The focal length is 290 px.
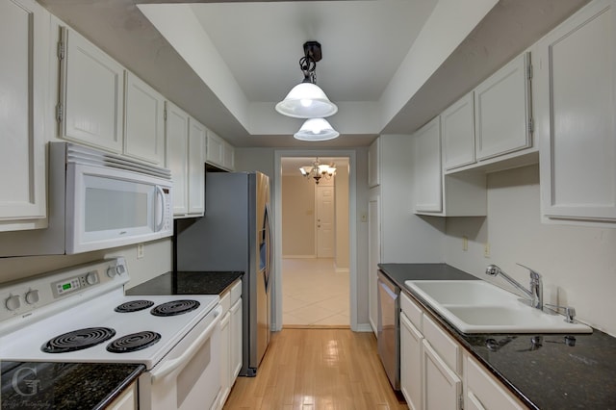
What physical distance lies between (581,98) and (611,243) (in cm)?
68

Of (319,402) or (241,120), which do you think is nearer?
(319,402)

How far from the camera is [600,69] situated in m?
0.93

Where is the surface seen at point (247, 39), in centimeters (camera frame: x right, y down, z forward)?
(-38, -105, 184)

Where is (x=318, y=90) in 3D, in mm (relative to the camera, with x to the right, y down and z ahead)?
(57, -645, 1633)

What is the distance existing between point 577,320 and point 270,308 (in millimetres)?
2692

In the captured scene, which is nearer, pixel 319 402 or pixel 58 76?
pixel 58 76

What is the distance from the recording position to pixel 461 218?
2.50 m

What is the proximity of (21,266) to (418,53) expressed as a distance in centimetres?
234

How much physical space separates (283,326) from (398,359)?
5.50 feet

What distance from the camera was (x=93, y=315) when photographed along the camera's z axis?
148 centimetres

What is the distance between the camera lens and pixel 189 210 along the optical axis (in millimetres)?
2188

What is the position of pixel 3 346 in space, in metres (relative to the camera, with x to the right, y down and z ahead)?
(-1.13, 0.53, 1.07)

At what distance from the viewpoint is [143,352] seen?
1101 mm

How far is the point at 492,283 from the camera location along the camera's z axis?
2.01 meters

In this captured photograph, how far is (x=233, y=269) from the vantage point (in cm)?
251

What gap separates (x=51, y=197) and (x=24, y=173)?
0.37ft

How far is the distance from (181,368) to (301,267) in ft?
19.3

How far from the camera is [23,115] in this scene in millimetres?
953

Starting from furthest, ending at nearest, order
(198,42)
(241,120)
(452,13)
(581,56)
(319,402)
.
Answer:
(241,120)
(319,402)
(198,42)
(452,13)
(581,56)

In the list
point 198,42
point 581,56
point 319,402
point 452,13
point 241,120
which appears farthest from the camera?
point 241,120

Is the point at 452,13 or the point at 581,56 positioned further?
the point at 452,13

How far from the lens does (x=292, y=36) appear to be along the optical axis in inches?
70.7
